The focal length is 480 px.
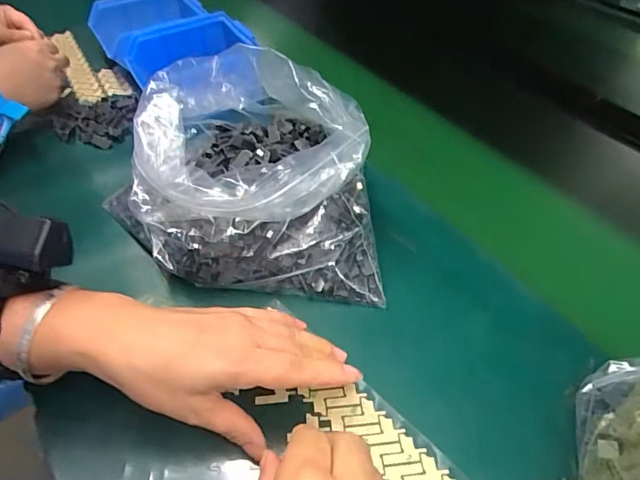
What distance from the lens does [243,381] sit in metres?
0.26

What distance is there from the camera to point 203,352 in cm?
26.2

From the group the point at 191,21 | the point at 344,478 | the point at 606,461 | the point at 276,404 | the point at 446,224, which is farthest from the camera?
the point at 191,21

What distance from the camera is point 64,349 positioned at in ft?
0.86

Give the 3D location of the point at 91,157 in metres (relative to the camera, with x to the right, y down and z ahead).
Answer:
(-0.242, -0.088, 0.507)

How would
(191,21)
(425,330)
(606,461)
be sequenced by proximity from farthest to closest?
(191,21), (425,330), (606,461)

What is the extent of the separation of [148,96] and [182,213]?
4.07 inches

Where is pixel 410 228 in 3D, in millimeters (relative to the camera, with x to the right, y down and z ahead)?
(80, -10, 425)

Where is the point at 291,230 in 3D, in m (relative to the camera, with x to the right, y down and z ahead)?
(-0.022, -0.008, 0.376)

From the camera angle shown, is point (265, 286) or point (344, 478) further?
point (265, 286)

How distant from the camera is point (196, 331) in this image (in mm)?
274

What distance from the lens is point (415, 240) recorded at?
41.8cm

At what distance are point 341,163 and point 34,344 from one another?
0.23m

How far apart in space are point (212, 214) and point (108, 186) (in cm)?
18.8

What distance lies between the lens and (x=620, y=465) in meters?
0.24

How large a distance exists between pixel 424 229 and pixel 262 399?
0.20m

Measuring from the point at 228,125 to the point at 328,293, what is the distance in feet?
0.58

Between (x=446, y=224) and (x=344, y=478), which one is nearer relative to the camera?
(x=344, y=478)

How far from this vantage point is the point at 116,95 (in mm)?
582

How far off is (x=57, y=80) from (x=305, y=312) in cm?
38.0

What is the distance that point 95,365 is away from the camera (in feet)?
0.86

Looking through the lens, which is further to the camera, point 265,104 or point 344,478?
point 265,104

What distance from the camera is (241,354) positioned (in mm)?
268
